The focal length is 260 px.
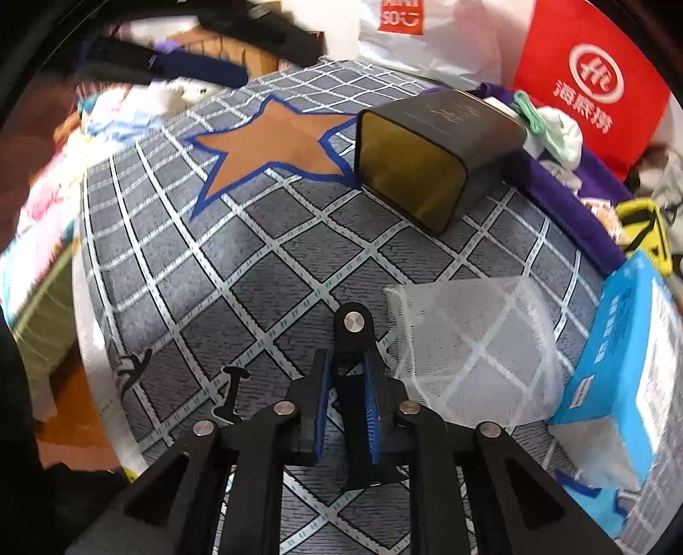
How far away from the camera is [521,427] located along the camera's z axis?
0.108m

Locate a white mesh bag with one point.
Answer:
(474,349)

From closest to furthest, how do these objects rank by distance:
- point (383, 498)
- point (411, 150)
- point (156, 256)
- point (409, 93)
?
point (383, 498) → point (411, 150) → point (156, 256) → point (409, 93)

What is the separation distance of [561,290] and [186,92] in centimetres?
130.3

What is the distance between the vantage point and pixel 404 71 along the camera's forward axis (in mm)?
306

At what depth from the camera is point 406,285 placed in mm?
145

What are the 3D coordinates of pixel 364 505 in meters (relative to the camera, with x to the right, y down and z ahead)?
(0.008, 0.103, 0.094)

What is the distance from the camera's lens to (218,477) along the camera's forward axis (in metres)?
0.049

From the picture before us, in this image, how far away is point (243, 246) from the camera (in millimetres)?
151

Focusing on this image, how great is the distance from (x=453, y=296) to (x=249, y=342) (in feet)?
0.377

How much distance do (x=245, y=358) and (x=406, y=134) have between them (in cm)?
14.6

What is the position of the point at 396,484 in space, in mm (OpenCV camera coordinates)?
(24, 92, 99)

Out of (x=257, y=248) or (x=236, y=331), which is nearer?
(x=236, y=331)

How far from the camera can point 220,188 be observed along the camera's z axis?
175 mm

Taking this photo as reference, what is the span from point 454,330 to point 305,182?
0.142 m

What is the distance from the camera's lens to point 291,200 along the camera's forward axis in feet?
0.560

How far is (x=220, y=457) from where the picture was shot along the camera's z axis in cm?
5.5

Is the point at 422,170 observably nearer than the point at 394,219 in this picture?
Yes
